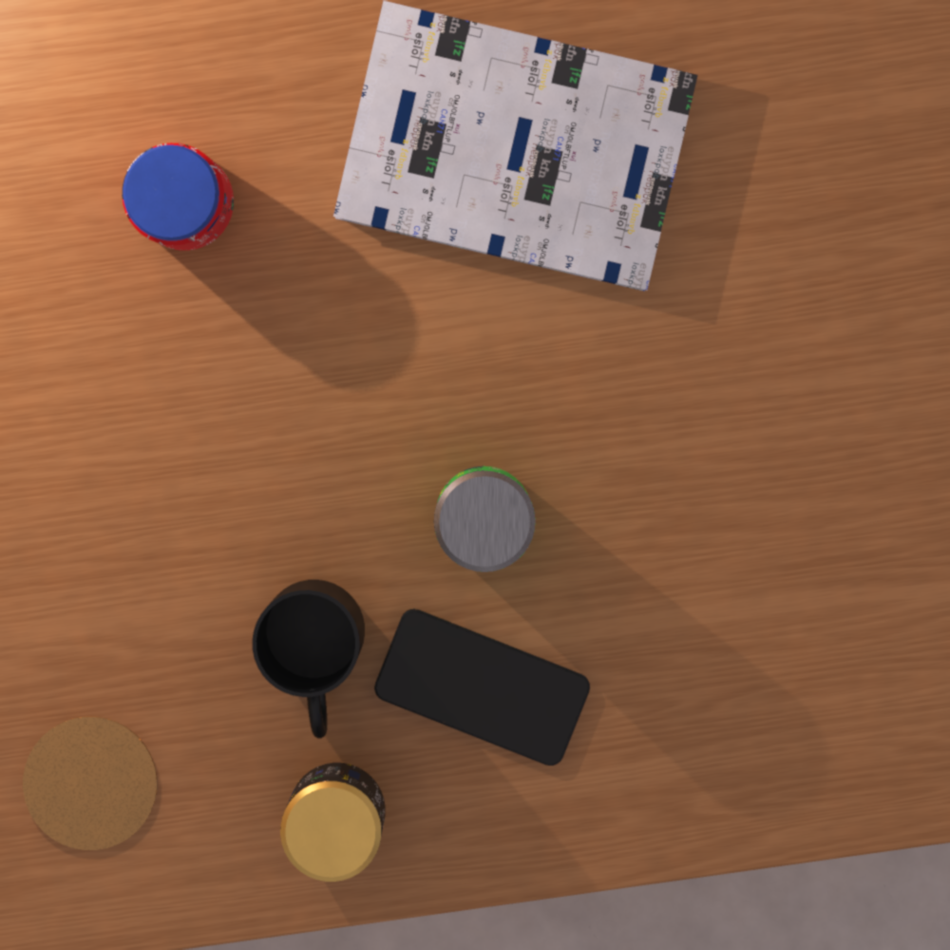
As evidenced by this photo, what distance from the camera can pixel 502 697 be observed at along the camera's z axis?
7.165 ft

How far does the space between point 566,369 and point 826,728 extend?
341 mm

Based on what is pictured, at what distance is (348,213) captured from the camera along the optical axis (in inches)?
84.66

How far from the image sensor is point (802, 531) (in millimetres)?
2188

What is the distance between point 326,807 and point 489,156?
502mm

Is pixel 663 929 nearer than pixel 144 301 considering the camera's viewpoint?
No

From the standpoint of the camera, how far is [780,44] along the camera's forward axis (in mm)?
2175

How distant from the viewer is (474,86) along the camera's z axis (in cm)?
214.7

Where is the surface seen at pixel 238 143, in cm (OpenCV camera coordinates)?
(-18.0, -25.3, 217.7)

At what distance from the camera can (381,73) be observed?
214.7cm

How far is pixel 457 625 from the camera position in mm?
2183

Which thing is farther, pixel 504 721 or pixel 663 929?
pixel 663 929

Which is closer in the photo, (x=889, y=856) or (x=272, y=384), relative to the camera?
(x=272, y=384)

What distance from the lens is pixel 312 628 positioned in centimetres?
218.6

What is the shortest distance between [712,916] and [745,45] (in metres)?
0.998

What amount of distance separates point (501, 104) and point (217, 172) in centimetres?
22.5

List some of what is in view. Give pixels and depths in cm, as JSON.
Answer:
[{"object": "phone", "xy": [482, 687], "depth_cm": 218.4}, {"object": "jar", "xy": [178, 197], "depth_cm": 206.9}]

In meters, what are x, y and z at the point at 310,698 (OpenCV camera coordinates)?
(-0.121, 0.165, 2.098)
